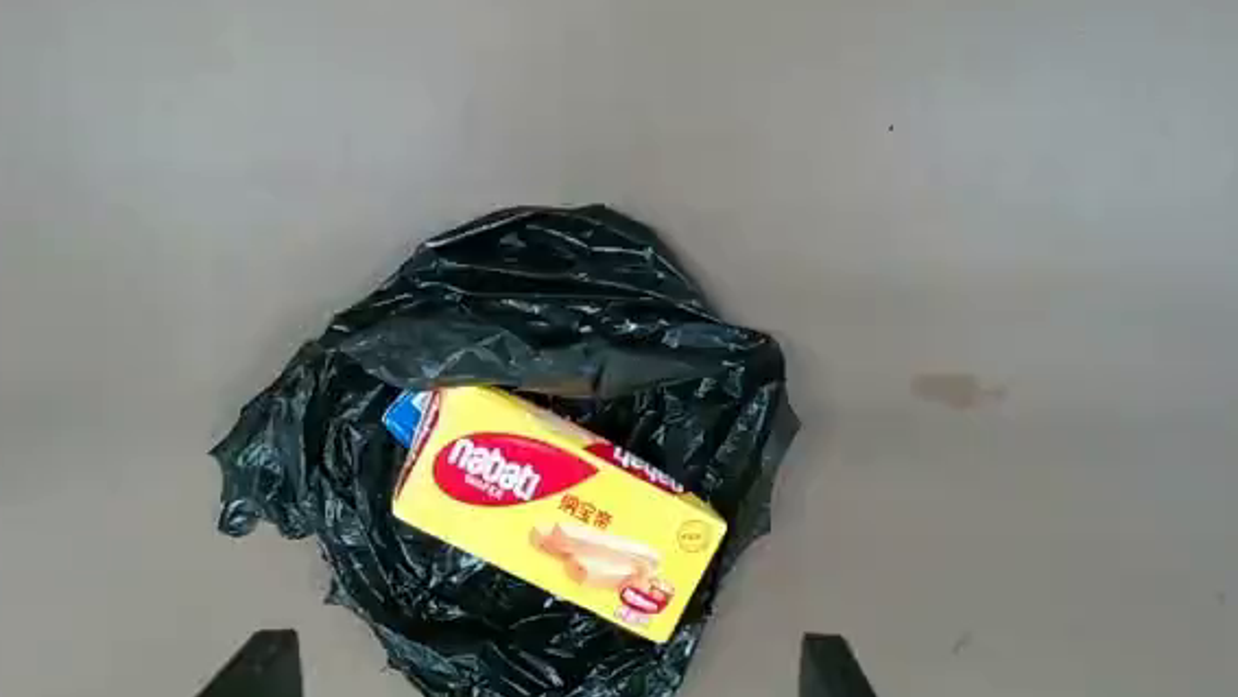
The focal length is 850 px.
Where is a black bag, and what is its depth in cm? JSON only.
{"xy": [568, 306], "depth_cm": 56.8}
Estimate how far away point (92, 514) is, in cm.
63.7
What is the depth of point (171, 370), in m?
0.61
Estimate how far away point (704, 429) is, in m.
0.61
